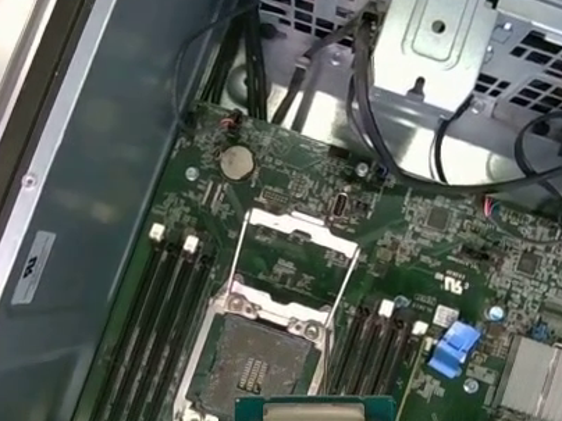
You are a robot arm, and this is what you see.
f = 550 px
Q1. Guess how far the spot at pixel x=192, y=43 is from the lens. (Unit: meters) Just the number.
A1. 0.312

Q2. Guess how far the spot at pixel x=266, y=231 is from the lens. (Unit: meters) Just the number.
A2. 0.325

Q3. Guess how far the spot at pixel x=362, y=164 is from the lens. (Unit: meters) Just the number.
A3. 0.330

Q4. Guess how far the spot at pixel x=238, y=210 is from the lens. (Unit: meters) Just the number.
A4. 0.328

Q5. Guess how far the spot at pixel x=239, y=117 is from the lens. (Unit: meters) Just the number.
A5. 0.328

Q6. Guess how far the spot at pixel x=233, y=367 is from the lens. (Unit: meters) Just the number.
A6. 0.311

